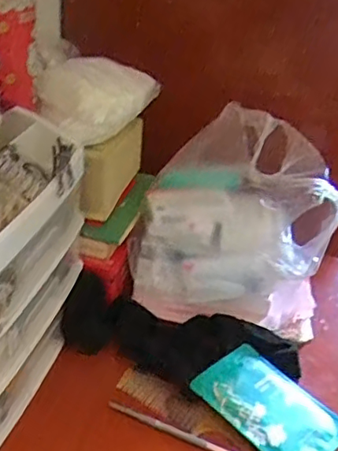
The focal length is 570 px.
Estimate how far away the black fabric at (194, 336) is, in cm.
66.2
